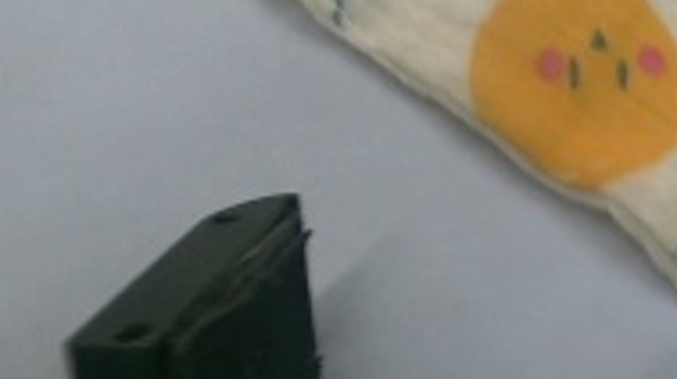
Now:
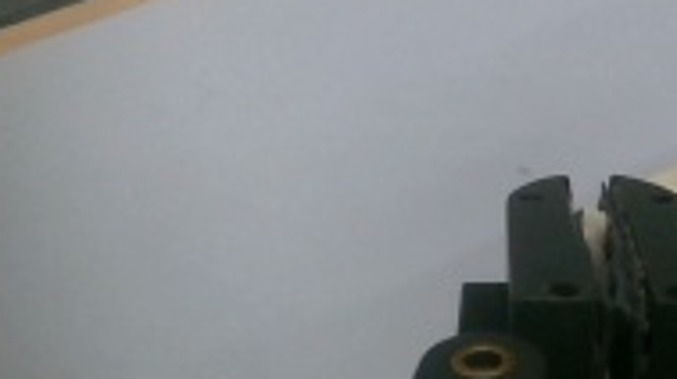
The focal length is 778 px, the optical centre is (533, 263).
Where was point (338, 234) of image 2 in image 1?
out of view
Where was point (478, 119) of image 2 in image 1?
out of view
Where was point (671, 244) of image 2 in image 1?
on the gripper
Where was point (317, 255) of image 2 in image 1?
out of view
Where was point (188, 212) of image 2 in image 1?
out of view
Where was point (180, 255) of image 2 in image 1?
out of view
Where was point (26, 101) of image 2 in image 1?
out of view
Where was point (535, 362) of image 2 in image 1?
on the gripper
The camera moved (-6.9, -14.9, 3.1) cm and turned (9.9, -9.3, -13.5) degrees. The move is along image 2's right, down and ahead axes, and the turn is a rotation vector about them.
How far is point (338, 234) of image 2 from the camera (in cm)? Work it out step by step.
In image 1: out of view, so can't triangulate
Depth ≈ 19.7 cm
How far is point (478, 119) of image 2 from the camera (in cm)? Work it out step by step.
In image 1: out of view, so can't triangulate
Depth ≈ 21.8 cm
